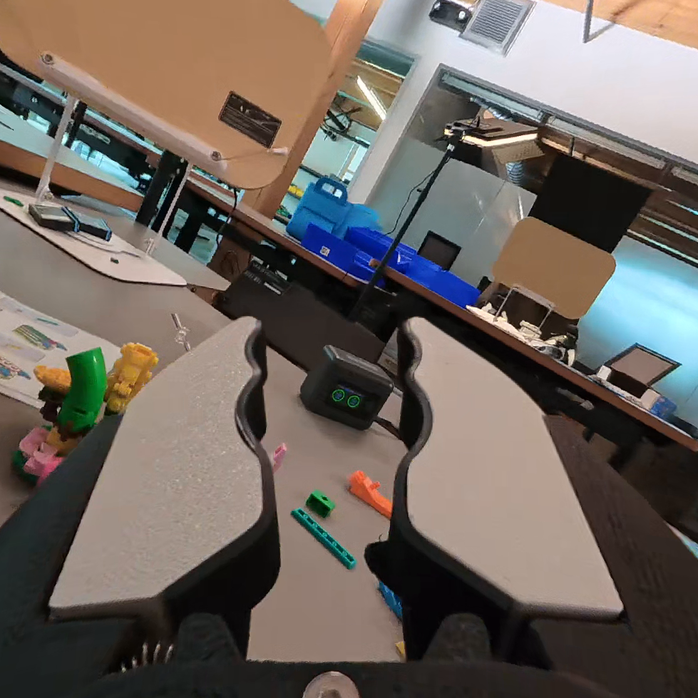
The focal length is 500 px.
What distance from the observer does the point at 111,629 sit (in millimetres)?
59

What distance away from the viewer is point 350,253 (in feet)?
6.673

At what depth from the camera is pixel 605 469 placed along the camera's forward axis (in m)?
0.083

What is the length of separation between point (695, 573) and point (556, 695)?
0.030 m

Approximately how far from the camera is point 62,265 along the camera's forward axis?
49.0 centimetres

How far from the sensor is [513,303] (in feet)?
6.020

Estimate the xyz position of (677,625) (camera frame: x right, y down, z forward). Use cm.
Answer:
(3.9, 3.3, 6.1)

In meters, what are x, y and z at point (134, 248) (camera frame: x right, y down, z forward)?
(-0.296, -0.138, 0.689)

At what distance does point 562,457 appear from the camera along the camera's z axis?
0.085 meters

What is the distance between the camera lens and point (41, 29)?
0.531 meters

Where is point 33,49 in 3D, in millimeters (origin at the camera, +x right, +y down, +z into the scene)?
(-334, -317, 528)

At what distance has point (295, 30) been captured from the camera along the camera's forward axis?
0.631m

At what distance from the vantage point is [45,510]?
2.89 inches
